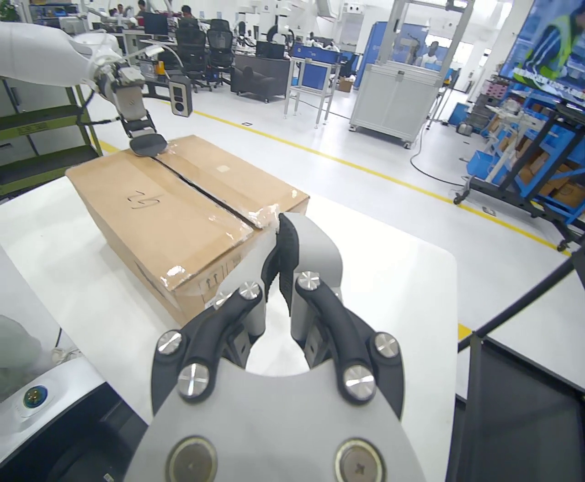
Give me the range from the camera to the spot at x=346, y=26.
179.4 in
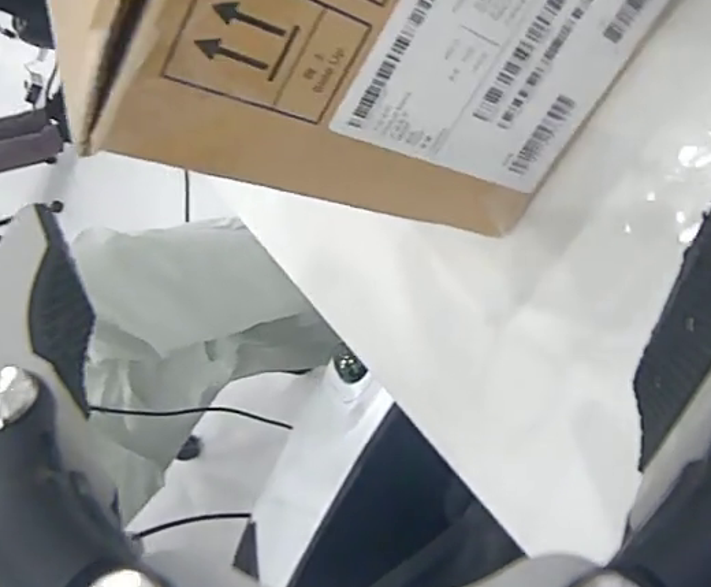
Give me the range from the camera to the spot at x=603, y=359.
8.9 in
